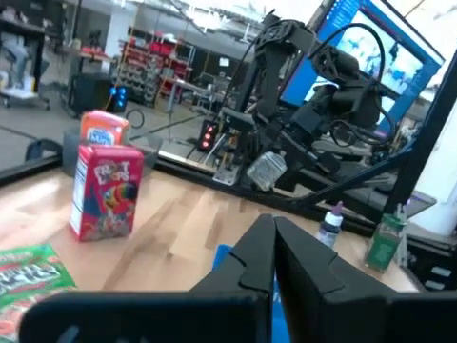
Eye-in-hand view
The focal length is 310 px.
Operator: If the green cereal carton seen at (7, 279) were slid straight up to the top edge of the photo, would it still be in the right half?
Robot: no
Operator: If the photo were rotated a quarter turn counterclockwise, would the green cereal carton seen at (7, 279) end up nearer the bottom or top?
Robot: bottom
